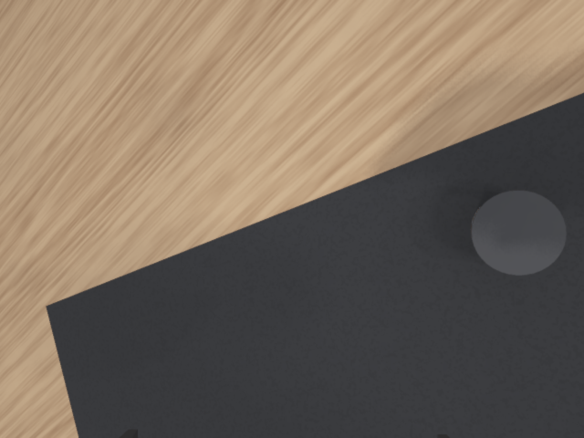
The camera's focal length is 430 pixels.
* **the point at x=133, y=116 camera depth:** 384 mm
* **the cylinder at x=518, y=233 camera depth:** 221 mm
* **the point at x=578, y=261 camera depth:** 253 mm
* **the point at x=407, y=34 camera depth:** 291 mm
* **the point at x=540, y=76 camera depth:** 260 mm
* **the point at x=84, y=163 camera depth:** 406 mm
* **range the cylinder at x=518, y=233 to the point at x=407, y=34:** 157 mm
